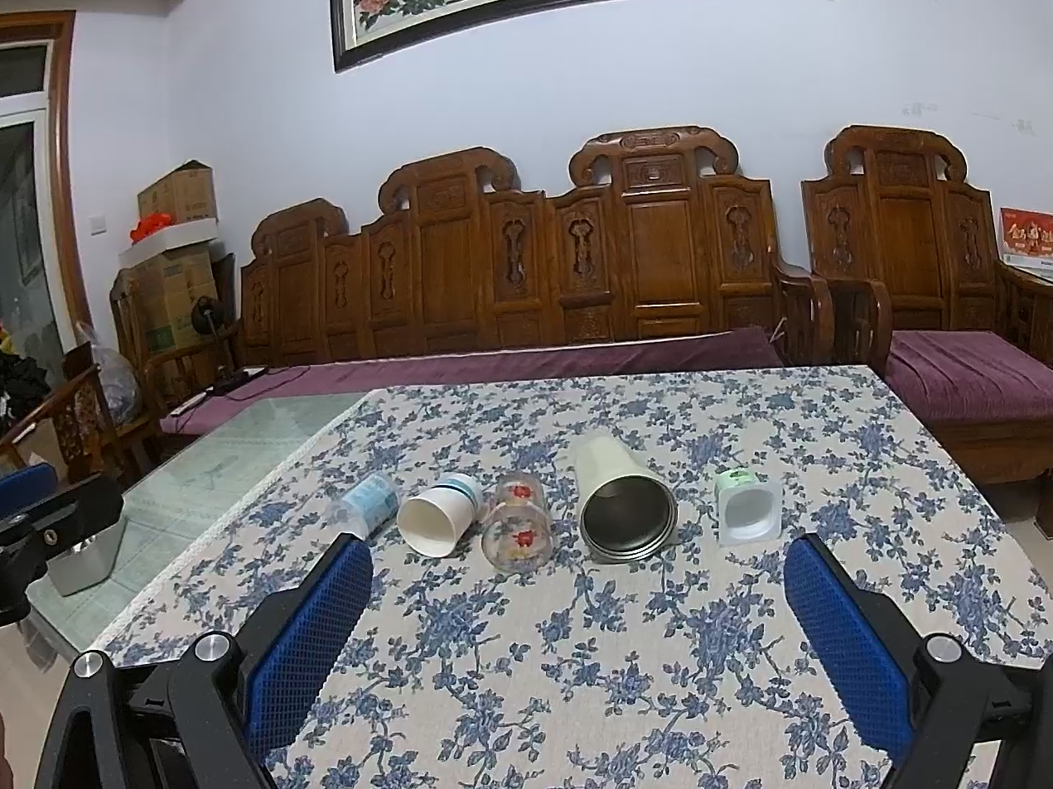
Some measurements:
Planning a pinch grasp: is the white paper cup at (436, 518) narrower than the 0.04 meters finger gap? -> No
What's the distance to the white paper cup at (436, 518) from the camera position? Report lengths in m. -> Roughly 0.49 meters
